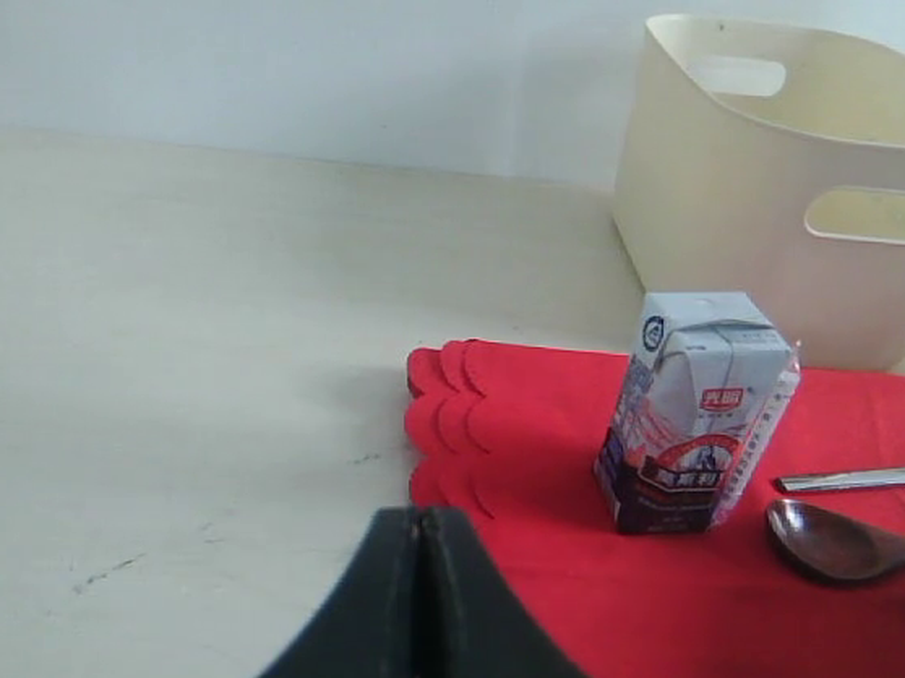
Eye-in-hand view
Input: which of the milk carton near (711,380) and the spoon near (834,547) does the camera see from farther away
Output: The spoon.
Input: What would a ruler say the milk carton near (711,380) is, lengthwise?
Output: About 106mm.
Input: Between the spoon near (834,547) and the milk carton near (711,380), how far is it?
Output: About 116mm.
